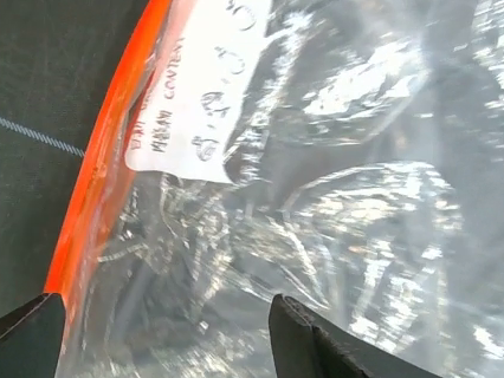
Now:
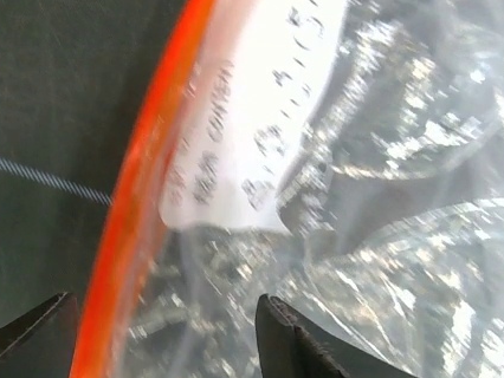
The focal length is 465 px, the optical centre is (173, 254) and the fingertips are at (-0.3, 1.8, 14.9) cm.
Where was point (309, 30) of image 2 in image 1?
[243, 16]
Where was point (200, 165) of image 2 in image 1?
[157, 119]
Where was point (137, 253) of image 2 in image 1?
[105, 194]
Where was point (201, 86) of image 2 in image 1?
[160, 57]
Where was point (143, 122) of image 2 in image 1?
[114, 88]
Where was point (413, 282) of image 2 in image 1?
[335, 230]
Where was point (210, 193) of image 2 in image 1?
[165, 142]
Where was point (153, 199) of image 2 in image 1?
[118, 148]
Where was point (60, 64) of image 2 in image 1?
[53, 43]
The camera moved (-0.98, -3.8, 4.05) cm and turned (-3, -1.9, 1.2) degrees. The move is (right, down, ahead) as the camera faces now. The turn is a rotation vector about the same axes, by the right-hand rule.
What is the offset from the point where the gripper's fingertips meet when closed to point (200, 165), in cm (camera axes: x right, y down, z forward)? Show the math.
Match in image 1: (157, 119)
Lens distortion: small
With the camera's turn undone = (157, 119) rotated by (3, 1.9, -1.2) degrees = (169, 92)
Disparity in y = 92 - 165 = -73 px
Pixels from centre = 92 - 254 = -162 px
Depth = (focal length * move down - pixels from centre * move ahead) / disparity = (465 * (-3.8) - (-162) * 4.05) / (-73) = (-1767 - (-656.1)) / (-73) = -1110.9 / (-73) = 15.2 cm
Right of the camera = (x - centre x) * depth / focal length = (200 - 173) * 15.2 / 465 = 0.9 cm
Down from the camera = (y - centre y) * depth / focal length = (165 - 254) * 15.2 / 465 = -2.9 cm
Offset = (right, down, depth) - fingertips = (0.9, -2.9, 15.2) - (-0.3, 1.8, 14.9) = (1.2, -4.7, 0.3) cm
Is that point where the fingertips would close? no
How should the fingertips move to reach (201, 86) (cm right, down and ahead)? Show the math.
Match in image 1: (160, 57)
Lens distortion: small
With the camera's turn undone = (160, 57) rotated by (3, 1.9, -1.2) degrees = (171, 28)
Disparity in y = 28 - 86 = -58 px
Pixels from centre = 28 - 254 = -226 px
Depth = (focal length * move down - pixels from centre * move ahead) / disparity = (465 * (-3.8) - (-226) * 4.05) / (-58) = (-1767 - (-915.3)) / (-58) = -851.7 / (-58) = 14.7 cm
Right of the camera = (x - centre x) * depth / focal length = (201 - 173) * 14.7 / 465 = 0.9 cm
Down from the camera = (y - centre y) * depth / focal length = (86 - 254) * 14.7 / 465 = -5.3 cm
Offset = (right, down, depth) - fingertips = (0.9, -5.3, 14.7) - (-0.3, 1.8, 14.9) = (1.2, -7.1, -0.2) cm
Is that point where the fingertips would close? no
